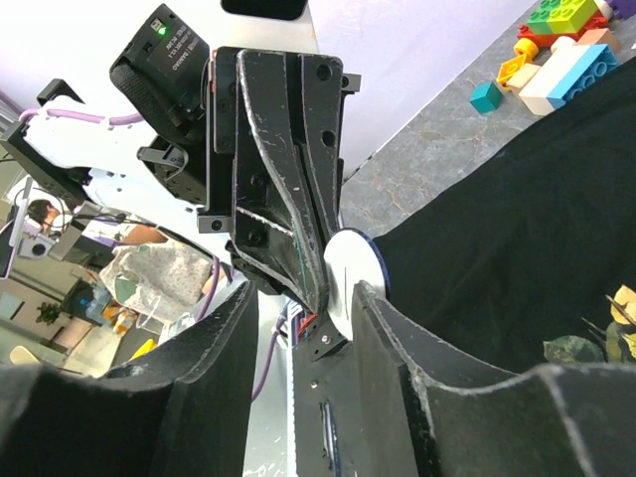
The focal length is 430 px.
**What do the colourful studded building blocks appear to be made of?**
Plastic

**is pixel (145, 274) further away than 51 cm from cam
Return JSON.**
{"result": true}

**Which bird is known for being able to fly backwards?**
The hummingbird

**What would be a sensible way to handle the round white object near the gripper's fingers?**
Hold it gently by its rim with even pressure so that it does not slip or become damaged.

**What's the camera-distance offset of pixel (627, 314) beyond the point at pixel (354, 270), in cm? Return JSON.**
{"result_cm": 13.1}

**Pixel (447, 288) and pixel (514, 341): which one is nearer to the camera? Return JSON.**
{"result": "pixel (514, 341)"}

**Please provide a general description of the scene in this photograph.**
A dark gripper is in the foreground, beside a round white object and another robotic arm with black and white parts. A black cloth lies on a grey surface, with colourful toy blocks in the upper right corner. On the left, a cluttered room with a person can be seen in the background.

